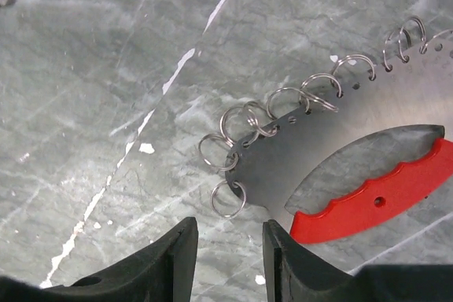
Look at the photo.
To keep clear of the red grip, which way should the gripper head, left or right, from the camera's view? Left
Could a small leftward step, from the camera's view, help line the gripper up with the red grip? No
